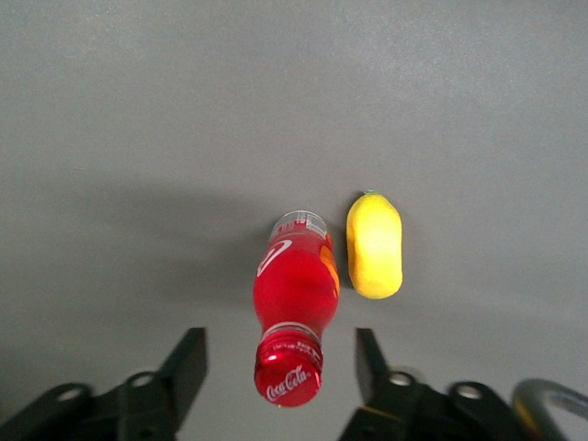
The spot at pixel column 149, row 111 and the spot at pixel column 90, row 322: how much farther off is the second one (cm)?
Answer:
4.8 centimetres.
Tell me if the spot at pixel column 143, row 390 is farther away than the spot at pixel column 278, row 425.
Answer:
No.
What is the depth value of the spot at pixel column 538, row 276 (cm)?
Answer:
31.3 centimetres.
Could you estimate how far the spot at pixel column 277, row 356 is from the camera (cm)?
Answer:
13.5 centimetres.
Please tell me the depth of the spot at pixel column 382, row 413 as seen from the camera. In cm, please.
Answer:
8.5 centimetres.
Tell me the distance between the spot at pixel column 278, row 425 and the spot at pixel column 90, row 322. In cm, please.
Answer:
21.1 centimetres.
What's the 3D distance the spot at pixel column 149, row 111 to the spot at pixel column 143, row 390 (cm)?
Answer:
23.9 centimetres.
